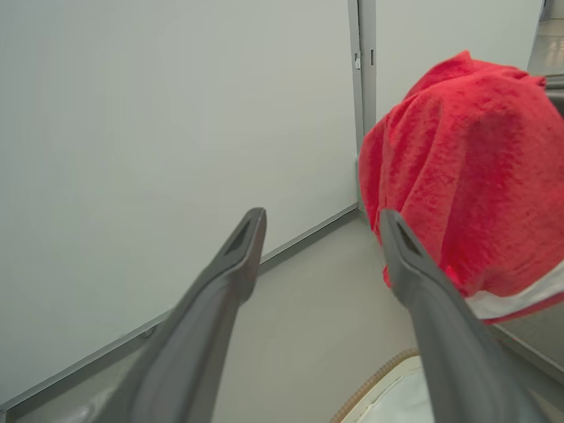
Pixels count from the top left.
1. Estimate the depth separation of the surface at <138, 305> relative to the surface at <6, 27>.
Depth difference is 29.5 cm.
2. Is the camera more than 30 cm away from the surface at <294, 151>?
yep
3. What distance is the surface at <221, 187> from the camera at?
Depth: 64.6 cm.
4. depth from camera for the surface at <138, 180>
Somewhere near 55.2 cm.
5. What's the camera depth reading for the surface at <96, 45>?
Estimated at 43.6 cm.
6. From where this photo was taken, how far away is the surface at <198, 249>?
It's roughly 69.0 cm from the lens.
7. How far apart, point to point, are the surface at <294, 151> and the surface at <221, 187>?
I'd say 19.1 cm.
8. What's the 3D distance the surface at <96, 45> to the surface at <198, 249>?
It comes to 41.8 cm.
